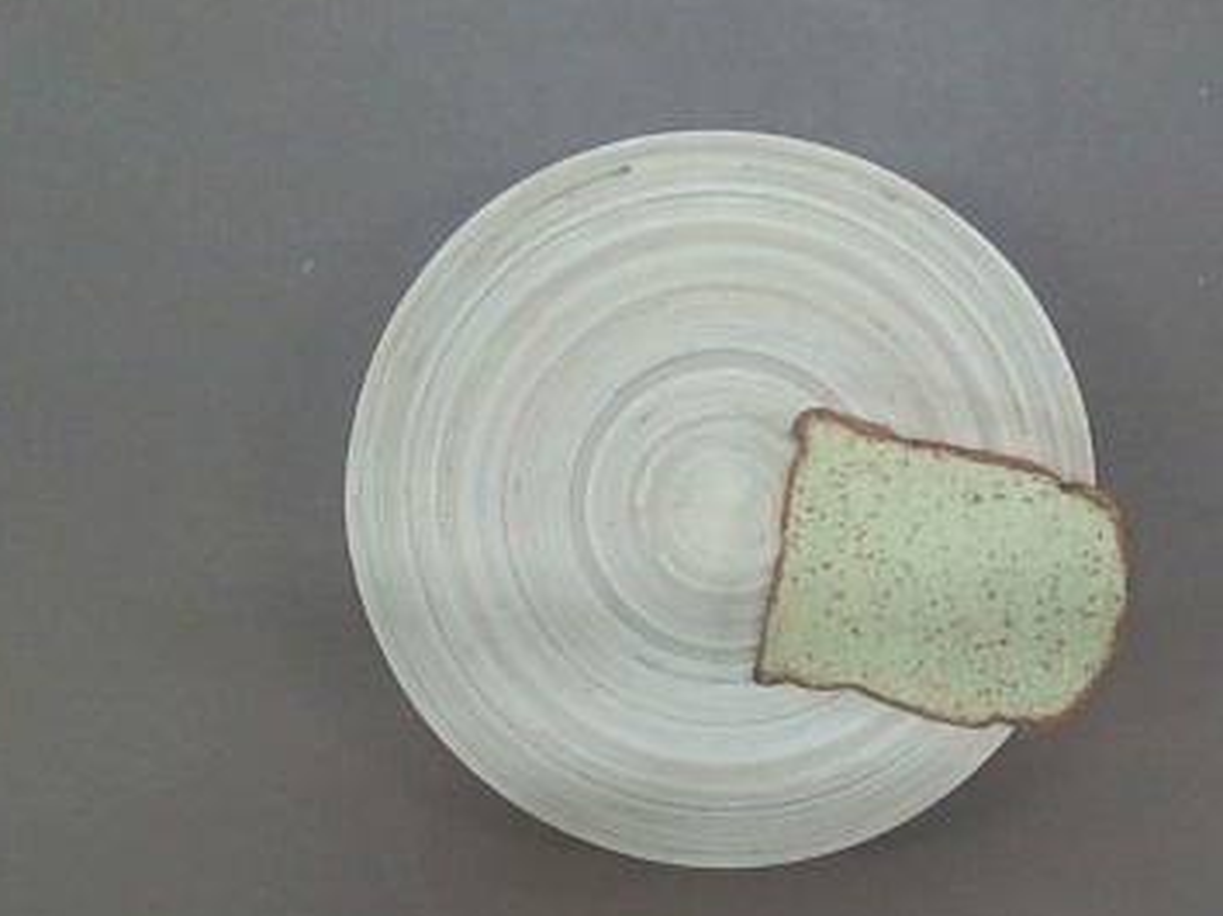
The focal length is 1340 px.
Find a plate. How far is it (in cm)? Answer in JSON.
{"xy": [582, 489], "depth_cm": 56.2}
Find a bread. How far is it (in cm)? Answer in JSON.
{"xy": [944, 572], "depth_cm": 53.7}
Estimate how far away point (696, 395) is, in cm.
55.5
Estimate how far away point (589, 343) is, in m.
0.543
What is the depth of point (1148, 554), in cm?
58.4
